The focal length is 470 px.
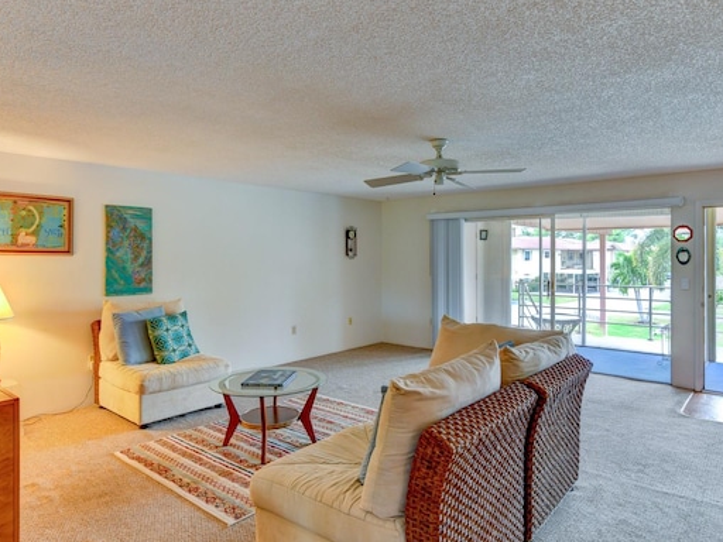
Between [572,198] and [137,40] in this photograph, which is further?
[572,198]

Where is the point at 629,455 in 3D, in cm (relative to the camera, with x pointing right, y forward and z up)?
(188, 328, -130)

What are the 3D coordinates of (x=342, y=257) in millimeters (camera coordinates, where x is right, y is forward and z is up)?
(-276, 7001, 199)

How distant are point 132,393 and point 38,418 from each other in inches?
37.6

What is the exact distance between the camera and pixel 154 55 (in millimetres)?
2125

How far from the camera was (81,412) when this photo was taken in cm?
436

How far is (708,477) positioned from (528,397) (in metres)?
1.78

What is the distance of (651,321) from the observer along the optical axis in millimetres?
7147

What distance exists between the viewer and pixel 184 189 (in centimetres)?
521

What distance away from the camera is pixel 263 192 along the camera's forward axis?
5.93 m

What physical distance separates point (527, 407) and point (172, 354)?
3300mm

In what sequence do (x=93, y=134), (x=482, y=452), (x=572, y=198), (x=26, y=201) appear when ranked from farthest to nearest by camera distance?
(x=572, y=198) > (x=26, y=201) > (x=93, y=134) > (x=482, y=452)

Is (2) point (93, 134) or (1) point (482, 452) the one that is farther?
(2) point (93, 134)

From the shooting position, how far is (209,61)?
2.18m

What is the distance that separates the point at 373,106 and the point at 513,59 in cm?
92

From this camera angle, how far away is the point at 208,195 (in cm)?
541

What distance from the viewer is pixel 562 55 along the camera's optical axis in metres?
2.12

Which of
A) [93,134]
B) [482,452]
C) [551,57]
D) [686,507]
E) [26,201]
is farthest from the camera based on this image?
[26,201]

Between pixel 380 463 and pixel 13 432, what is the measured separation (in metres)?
1.31

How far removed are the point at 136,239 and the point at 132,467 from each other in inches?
95.1

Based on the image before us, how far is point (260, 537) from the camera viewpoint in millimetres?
2116

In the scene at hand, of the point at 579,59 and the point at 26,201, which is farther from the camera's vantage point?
the point at 26,201

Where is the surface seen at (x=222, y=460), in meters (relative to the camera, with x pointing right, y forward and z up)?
(-0.95, 3.29, -1.31)
